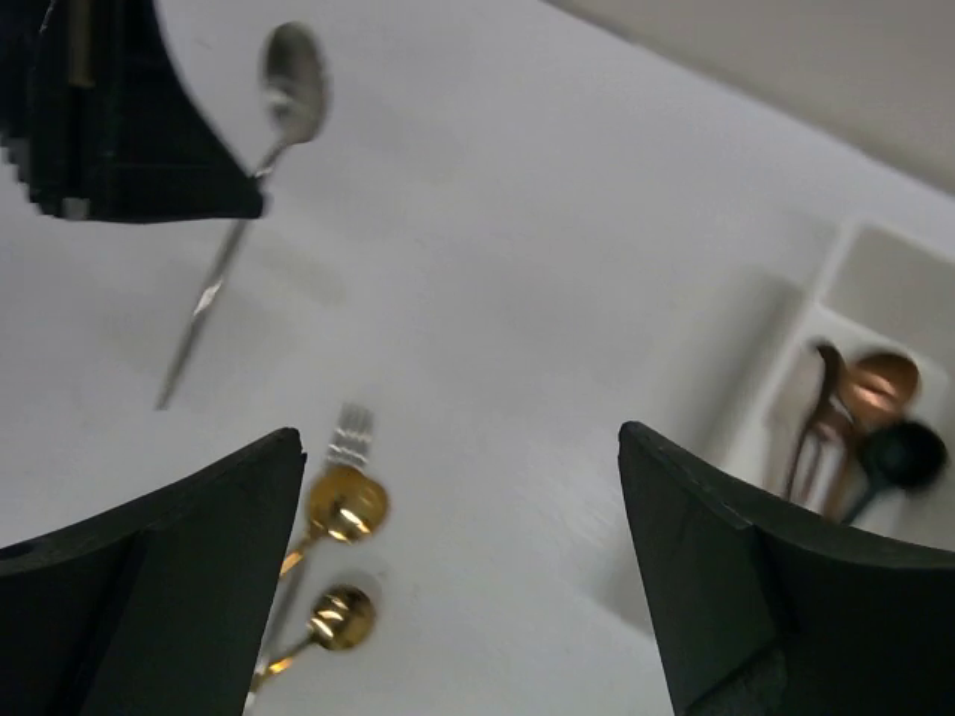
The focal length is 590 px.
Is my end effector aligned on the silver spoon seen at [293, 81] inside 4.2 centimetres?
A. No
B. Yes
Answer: A
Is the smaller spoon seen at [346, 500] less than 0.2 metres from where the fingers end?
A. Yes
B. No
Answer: B
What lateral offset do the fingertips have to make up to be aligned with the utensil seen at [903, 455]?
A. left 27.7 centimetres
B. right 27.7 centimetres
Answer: B
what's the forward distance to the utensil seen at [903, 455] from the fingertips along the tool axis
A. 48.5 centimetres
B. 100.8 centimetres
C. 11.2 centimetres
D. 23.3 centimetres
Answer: C
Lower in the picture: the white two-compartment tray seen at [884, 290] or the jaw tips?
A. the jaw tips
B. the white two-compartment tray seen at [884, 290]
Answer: A
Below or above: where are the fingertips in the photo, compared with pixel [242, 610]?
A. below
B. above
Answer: B
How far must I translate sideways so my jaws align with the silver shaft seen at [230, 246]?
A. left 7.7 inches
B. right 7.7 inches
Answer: A
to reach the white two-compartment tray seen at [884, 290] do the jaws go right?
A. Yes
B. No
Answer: A
